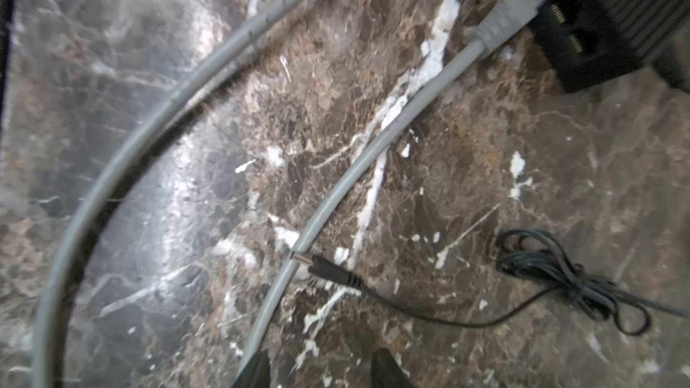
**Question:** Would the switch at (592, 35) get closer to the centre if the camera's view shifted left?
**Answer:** no

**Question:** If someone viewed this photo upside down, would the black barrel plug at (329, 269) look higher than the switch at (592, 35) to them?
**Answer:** yes

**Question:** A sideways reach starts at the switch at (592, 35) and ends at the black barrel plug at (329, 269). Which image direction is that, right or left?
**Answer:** left

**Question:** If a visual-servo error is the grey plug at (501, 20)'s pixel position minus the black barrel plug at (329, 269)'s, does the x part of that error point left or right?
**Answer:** right

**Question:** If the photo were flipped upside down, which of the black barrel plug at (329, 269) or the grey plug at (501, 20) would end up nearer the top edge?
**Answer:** the black barrel plug

